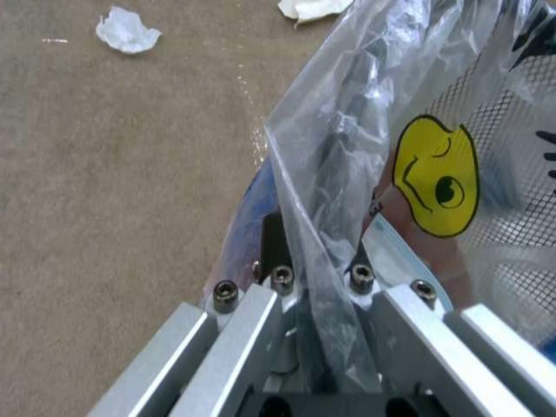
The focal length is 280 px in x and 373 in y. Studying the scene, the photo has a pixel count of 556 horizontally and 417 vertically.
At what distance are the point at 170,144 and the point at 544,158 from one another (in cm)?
48.8

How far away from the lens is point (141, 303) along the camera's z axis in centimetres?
40.4

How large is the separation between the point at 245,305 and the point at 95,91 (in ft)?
1.80

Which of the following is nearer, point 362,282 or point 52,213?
point 362,282

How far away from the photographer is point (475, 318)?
74mm

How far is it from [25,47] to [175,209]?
34.8cm

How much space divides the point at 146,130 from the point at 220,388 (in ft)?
1.67

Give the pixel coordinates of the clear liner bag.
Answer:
(324, 191)

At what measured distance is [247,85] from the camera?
59.5 cm

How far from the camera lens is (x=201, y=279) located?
1.437 ft

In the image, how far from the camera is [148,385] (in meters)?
0.06

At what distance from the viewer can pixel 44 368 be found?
0.35 m

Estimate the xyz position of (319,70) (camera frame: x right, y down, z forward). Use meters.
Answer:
(0.017, -0.041, 0.113)

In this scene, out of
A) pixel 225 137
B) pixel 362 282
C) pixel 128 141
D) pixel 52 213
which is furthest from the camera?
pixel 225 137

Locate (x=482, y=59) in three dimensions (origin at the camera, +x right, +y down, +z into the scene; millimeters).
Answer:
(106, -56, 144)

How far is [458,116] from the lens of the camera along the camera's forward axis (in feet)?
0.55

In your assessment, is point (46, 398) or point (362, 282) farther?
point (46, 398)

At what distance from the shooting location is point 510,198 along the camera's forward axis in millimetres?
172
